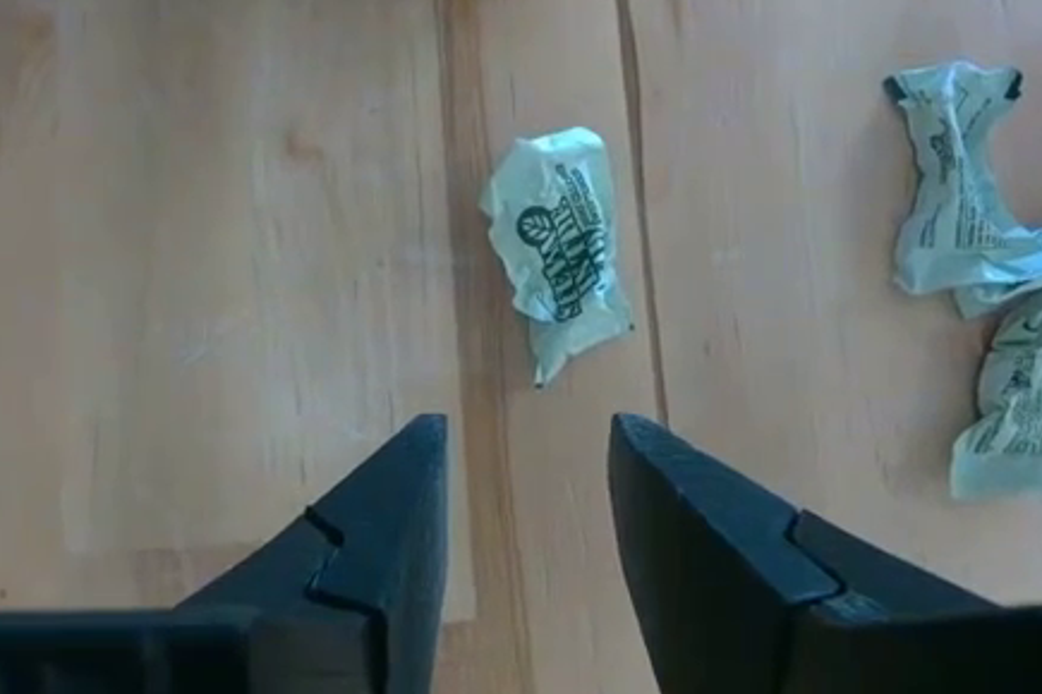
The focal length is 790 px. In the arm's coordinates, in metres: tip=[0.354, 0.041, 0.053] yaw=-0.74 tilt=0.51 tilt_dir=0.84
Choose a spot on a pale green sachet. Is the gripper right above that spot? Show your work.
Pale green sachet: at (549, 199)
Where the gripper would land: (519, 452)
Offset right in the picture ≈ 0.005 m
Offset up in the picture ≈ 0.054 m
Picture right, in the arm's axes = (cos(yaw), sin(yaw)) = (cos(-0.74), sin(-0.74)) = (0.738, -0.674)
Picture up, in the arm's axes = (-sin(yaw), cos(yaw)) = (0.674, 0.738)
Move = offset right × picture right + offset up × picture up = 0.005 × (0.738, -0.674) + 0.054 × (0.674, 0.738) = (0.040, 0.036) m
New position = tip + move = (0.354, 0.041) + (0.040, 0.036) = (0.394, 0.077) m
Distance to move = √(0.040² + 0.036²) = 0.054 m
Lined up (within 0.02 m)? 0.054 ≥ 0.02, so no
